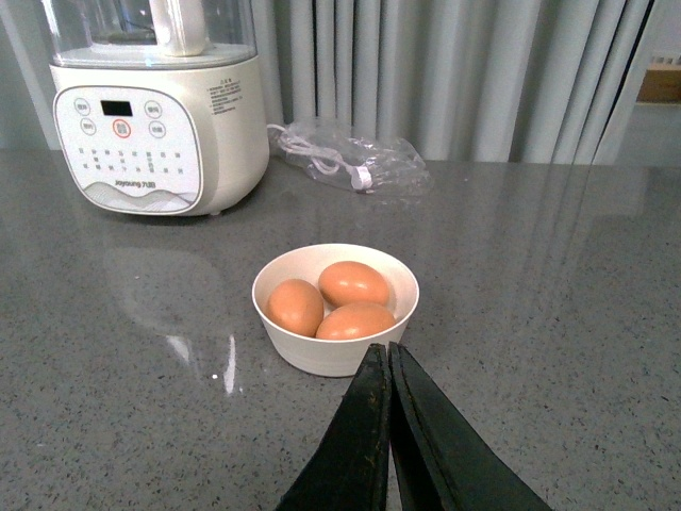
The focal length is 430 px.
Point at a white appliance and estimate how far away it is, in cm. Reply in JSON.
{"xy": [160, 106], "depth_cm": 39.9}
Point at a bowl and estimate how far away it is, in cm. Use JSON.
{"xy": [322, 357], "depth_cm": 26.9}
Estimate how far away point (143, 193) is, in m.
0.447
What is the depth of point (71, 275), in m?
0.398
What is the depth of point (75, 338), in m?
0.323
